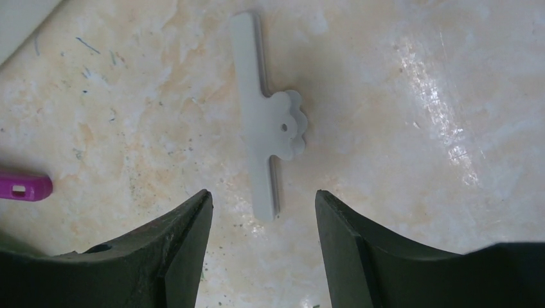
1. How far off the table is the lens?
~19.4 cm
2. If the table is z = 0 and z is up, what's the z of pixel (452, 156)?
~0.0 cm
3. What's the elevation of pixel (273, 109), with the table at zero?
~1.6 cm
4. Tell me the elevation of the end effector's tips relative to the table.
~6.2 cm
